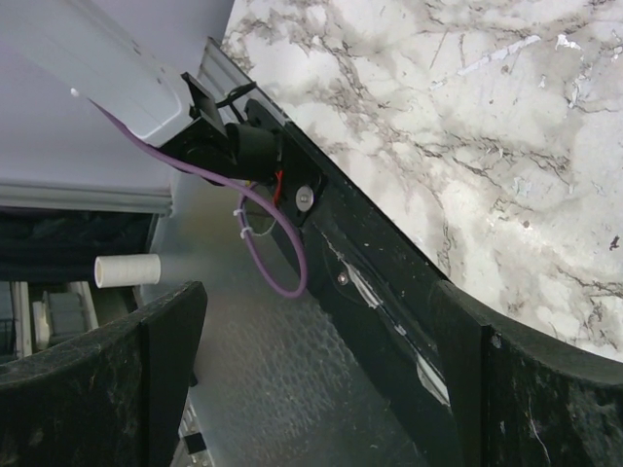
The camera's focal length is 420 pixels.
<question>Tell me the distance from the viewpoint to the spot at (354,259).
A. 21.7 cm
B. 11.6 cm
C. 40.7 cm
D. 76.3 cm</question>
<answer>C</answer>
<question>How far does the camera sit from the spot at (532,242)?
A. 57.9 cm
B. 12.7 cm
C. 27.1 cm</question>
<answer>C</answer>
<question>distance the spot at (134,181) and the spot at (532,242)
A. 67.9 cm
B. 141.7 cm</question>
<answer>A</answer>
<question>From where this photo was taken, how far away is the spot at (318,190)?
A. 92.2 cm
B. 44.5 cm</question>
<answer>B</answer>
<question>Distance from camera to the spot at (536,141): does it exceed 10 cm?
A. Yes
B. No</question>
<answer>A</answer>
